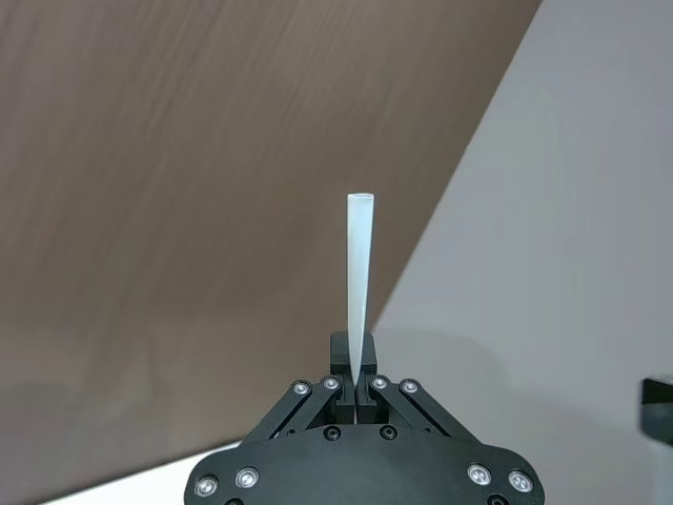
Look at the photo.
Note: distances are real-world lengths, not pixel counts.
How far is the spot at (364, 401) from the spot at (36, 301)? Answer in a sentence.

The direct distance between the spot at (364, 401) and the spot at (36, 301) works out to 259 millimeters.

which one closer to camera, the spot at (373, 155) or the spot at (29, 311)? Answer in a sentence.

From the camera's viewpoint, the closer of the spot at (373, 155) and the spot at (29, 311) is the spot at (29, 311).

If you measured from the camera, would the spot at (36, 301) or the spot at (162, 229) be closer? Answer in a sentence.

Between the spot at (162, 229) and the spot at (36, 301), the nearer to the camera turns out to be the spot at (36, 301).

